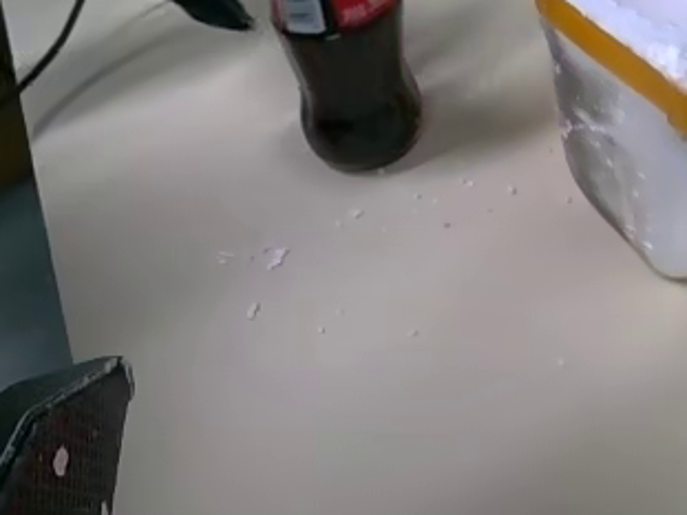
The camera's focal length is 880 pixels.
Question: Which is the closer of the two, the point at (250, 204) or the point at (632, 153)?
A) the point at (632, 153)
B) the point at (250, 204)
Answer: A

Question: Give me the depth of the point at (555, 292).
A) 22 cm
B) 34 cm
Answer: B

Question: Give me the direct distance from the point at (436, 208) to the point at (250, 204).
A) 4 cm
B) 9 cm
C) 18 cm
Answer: B

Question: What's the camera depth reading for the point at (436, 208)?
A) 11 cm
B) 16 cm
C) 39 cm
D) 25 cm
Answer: C

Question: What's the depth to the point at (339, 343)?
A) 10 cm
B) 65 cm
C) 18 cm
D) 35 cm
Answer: D

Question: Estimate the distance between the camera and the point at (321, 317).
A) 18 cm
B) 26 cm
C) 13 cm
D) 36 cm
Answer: D

